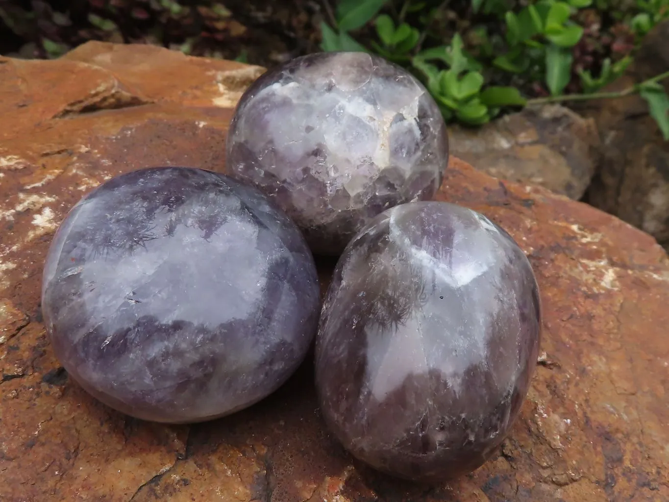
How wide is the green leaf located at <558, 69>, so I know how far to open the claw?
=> roughly 10 millimeters
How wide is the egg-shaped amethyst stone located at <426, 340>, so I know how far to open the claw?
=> roughly 49 millimeters
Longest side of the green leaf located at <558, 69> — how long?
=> roughly 20 millimeters
